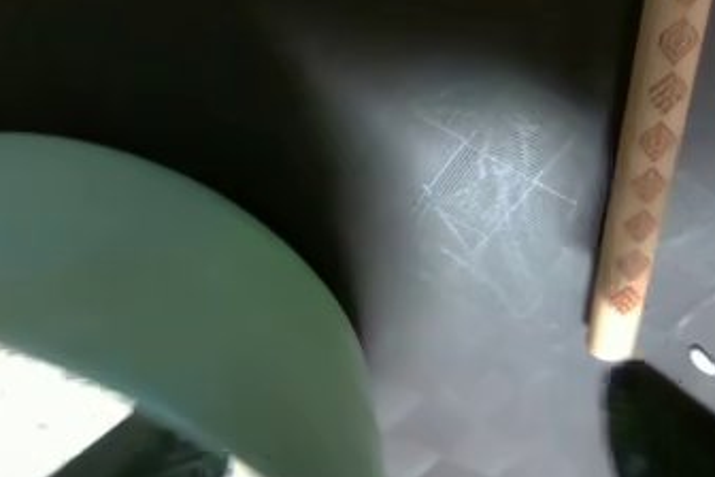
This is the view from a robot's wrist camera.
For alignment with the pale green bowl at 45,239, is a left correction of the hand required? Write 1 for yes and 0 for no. 1
